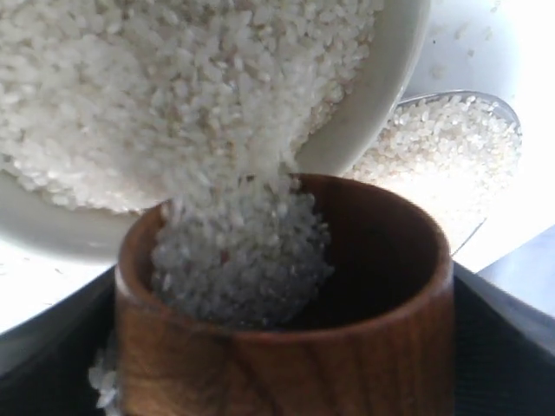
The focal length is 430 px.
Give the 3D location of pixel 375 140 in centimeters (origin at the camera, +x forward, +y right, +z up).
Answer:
(16.5, 3.8, 1.9)

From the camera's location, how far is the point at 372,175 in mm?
175

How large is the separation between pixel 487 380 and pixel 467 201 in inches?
6.71

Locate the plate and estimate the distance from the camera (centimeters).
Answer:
(507,113), 21.0 centimeters

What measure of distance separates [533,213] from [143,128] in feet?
1.576

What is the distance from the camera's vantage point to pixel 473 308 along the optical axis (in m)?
0.087

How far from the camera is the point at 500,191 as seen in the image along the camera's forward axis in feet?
0.829

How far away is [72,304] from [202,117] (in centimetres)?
5.8

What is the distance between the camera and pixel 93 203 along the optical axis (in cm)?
12.8

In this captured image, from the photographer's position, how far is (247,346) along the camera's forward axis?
6.6cm

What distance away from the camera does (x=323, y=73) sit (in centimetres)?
12.8

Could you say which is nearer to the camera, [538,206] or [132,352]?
[132,352]

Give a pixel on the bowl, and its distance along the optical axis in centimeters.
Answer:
(381, 104), 14.0 centimeters

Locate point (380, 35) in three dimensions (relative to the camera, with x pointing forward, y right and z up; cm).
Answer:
(12.3, 2.9, 4.4)

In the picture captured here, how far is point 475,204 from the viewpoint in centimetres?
24.7

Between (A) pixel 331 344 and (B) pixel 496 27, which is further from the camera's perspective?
(B) pixel 496 27

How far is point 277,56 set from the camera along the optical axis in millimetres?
118

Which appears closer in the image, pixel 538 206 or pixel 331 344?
pixel 331 344

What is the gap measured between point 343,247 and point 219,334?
0.066 meters

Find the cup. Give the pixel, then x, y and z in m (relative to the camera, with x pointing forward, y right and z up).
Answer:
(381,347), at (0.071, 0.017, -0.026)
